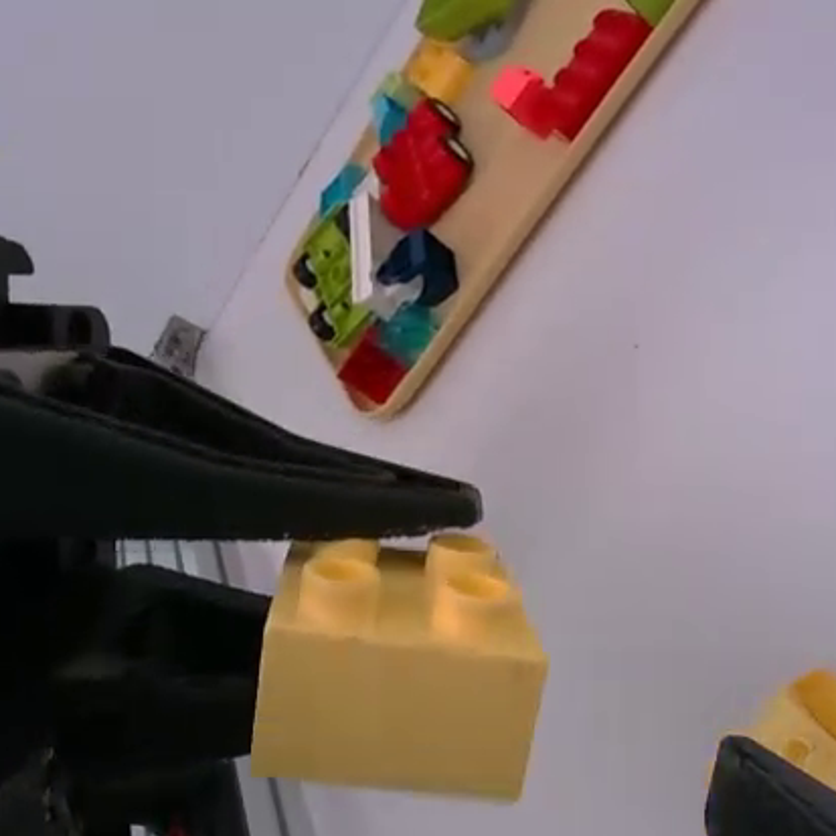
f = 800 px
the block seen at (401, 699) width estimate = 0.033 m
